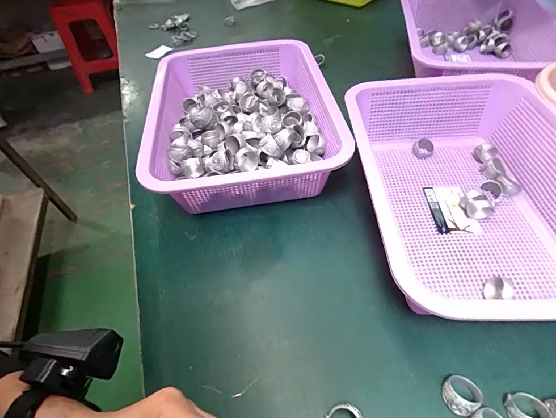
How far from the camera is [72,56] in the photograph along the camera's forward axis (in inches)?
66.59

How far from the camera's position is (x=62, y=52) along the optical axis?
1664 millimetres

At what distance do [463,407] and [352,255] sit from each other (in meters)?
0.15

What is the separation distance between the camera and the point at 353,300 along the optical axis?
303 mm

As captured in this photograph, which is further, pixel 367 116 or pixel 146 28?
pixel 146 28

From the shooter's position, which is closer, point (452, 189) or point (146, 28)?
point (452, 189)

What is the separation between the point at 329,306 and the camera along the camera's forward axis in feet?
0.99

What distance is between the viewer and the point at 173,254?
346 mm

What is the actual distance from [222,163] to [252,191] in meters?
0.04

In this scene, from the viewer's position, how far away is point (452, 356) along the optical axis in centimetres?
26.5

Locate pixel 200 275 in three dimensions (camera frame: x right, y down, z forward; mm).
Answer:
(-80, 69, 329)

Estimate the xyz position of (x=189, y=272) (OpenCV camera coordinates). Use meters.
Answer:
(-0.092, 0.066, 0.330)

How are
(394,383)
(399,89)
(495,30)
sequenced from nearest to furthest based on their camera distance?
(394,383)
(399,89)
(495,30)

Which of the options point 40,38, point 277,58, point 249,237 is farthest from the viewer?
point 40,38

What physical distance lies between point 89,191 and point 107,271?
0.39 meters

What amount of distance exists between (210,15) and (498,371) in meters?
0.79

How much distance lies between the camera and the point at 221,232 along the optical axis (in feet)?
1.18

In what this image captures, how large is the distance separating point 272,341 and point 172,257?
0.14m

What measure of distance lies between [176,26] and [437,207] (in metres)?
0.67

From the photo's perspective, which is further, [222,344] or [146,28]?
[146,28]

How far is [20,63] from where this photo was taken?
1.73 m

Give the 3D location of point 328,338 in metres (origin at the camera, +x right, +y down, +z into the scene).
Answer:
(0.045, 0.116, 0.284)

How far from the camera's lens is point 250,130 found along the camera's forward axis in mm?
367
